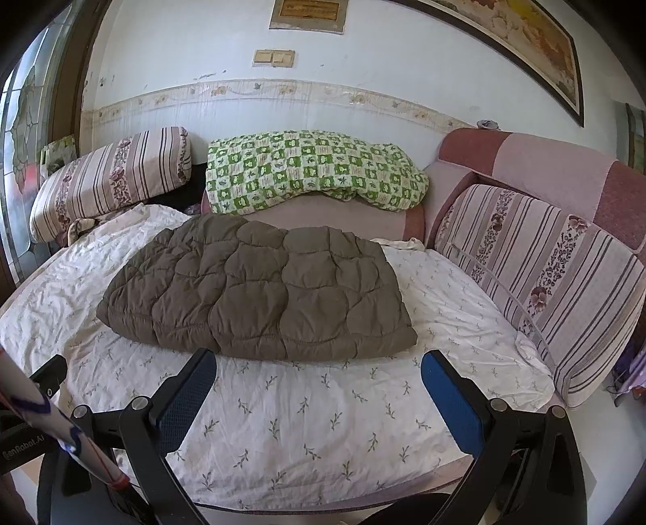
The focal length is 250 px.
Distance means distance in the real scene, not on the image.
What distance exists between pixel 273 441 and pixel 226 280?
22.4cm

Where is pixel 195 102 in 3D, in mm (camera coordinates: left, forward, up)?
(546, 792, 778)

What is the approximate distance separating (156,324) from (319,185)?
0.580 metres

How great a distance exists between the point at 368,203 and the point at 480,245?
39.8cm

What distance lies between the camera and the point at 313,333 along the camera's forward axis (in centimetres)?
31.9

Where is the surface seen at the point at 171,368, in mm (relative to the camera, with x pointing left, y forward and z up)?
(192, 268, -117)

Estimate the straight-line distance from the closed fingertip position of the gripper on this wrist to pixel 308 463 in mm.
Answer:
164

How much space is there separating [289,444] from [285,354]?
0.373 feet

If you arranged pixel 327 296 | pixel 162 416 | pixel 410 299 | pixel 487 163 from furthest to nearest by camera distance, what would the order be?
pixel 487 163 > pixel 410 299 > pixel 327 296 > pixel 162 416

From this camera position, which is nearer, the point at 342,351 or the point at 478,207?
the point at 342,351

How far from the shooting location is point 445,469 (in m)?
0.199

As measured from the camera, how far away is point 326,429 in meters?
0.236

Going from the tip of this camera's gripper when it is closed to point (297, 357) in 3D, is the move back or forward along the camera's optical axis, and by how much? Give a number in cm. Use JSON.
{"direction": "forward", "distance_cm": 16.7}

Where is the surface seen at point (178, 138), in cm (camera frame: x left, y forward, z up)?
(50.6, 68.6, 50.5)

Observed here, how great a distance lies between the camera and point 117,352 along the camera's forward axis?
0.257 m

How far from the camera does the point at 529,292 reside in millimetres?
432

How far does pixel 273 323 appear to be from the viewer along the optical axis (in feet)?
1.017

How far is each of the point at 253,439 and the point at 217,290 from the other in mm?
200

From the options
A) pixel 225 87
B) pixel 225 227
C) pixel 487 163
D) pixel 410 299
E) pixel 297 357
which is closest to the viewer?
pixel 297 357

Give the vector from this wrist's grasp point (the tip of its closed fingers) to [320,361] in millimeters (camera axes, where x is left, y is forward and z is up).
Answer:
(0, 174, -67)

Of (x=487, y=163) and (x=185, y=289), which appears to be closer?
(x=185, y=289)

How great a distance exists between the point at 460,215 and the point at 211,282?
810 mm

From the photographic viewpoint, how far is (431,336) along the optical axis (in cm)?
41.6

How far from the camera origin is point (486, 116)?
91.2 cm

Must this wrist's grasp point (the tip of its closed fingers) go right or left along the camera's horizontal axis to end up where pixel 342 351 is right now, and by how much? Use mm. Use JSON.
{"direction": "right", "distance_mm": 29}

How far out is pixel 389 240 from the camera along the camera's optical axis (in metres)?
0.847

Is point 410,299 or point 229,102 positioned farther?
point 229,102
